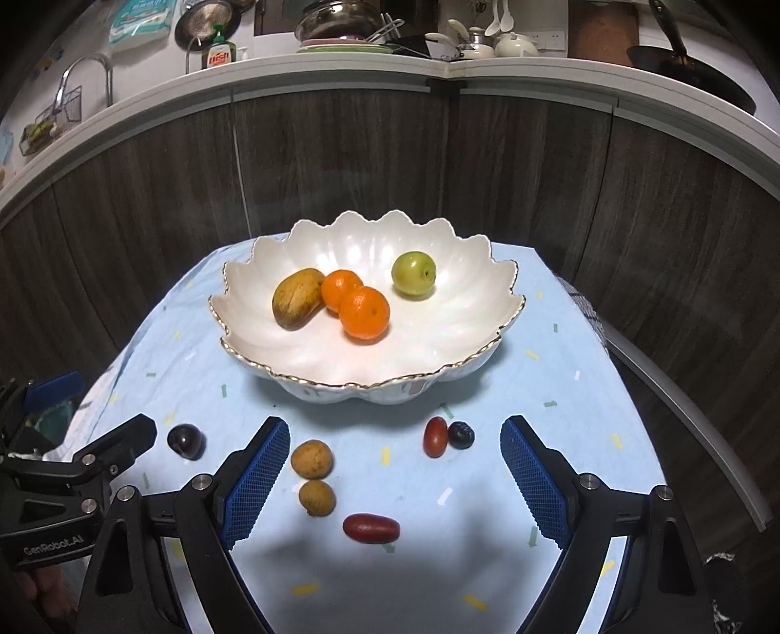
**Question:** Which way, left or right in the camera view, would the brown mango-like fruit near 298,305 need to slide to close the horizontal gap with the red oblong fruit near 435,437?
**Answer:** Right.

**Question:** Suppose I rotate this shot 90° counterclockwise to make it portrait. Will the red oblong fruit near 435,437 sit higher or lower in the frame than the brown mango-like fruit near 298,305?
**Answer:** Higher.

